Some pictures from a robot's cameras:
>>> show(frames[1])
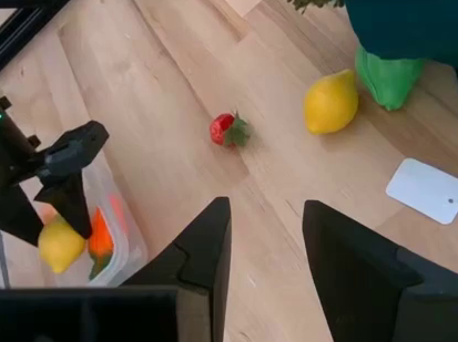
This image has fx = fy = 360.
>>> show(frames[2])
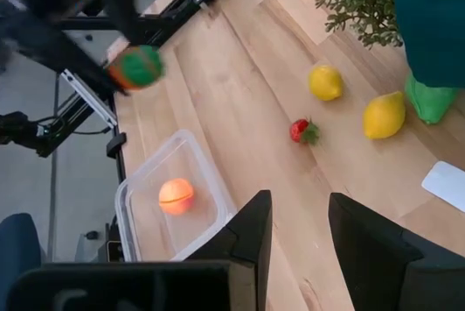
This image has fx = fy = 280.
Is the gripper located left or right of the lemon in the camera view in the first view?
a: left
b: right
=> a
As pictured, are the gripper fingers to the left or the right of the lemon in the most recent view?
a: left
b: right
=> a
